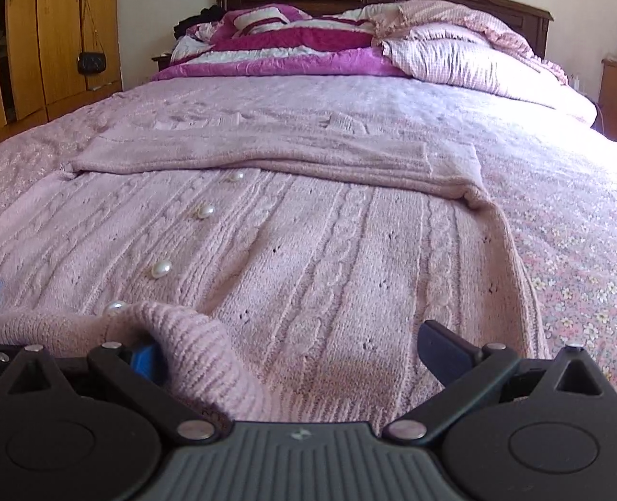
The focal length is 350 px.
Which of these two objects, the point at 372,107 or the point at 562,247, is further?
the point at 372,107

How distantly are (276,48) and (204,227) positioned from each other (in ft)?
5.44

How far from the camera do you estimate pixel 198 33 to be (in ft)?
6.10

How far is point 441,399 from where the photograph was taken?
0.07 m

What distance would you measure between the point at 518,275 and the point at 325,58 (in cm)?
123.9

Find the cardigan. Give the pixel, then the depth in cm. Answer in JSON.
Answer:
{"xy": [328, 246], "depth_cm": 24.4}

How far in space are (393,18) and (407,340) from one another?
1.76 meters

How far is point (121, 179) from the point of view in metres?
0.34

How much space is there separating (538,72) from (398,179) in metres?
1.32

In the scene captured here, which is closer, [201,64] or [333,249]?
[333,249]

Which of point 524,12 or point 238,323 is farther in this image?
point 524,12

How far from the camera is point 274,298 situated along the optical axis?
20.4 centimetres

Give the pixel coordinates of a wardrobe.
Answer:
(17, 36)

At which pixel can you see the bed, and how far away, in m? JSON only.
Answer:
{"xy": [591, 207], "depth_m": 0.330}

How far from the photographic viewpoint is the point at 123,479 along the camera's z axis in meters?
0.04

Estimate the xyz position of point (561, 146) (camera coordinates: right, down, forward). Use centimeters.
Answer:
(52.0, -20.9, 57.7)

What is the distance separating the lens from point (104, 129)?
569 millimetres

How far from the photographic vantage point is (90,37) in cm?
194.1

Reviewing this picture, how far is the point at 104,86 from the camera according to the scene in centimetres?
225.7

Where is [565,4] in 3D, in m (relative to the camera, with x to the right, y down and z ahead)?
(1.674, -1.569, 1.430)
